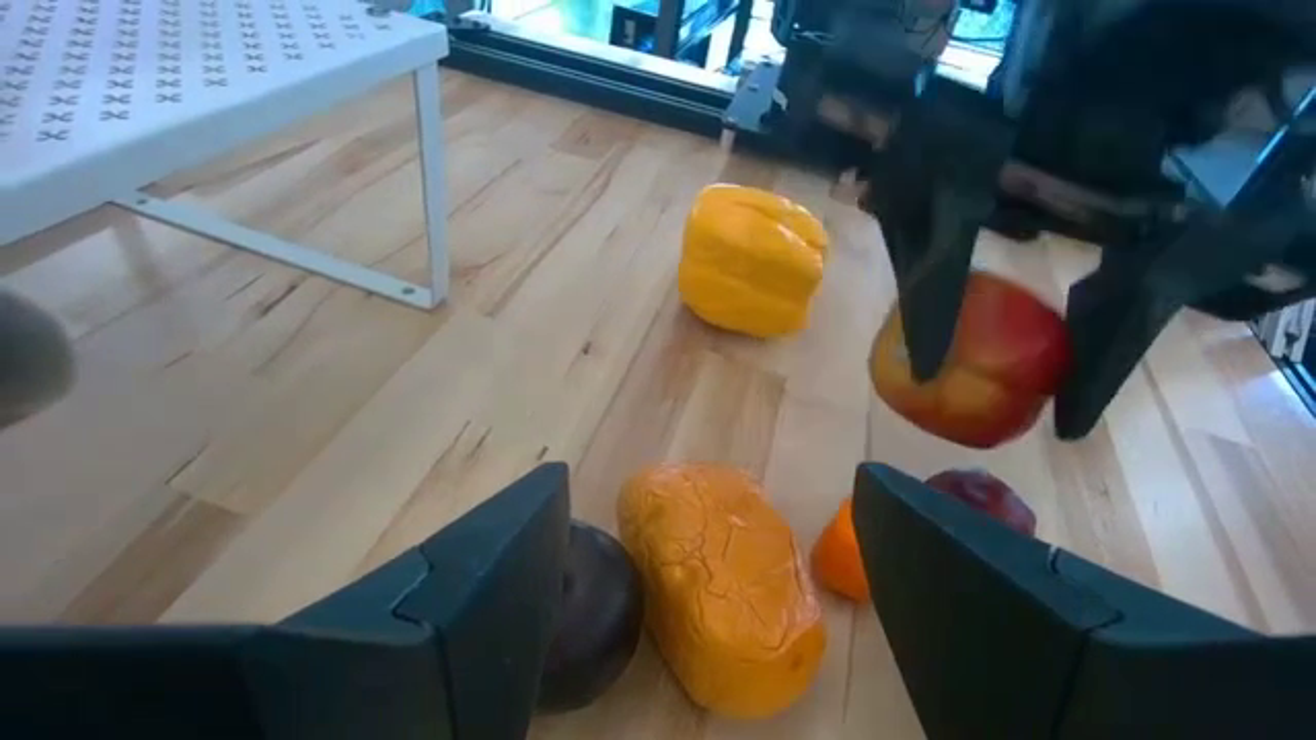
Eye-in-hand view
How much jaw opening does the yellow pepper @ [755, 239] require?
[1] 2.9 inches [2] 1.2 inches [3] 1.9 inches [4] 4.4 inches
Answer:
[1]
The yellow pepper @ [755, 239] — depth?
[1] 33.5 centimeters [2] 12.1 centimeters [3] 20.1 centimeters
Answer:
[1]
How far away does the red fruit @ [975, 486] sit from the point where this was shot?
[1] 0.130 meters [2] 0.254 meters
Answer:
[2]
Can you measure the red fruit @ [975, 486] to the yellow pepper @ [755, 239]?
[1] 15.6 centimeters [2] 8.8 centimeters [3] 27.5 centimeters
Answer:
[1]
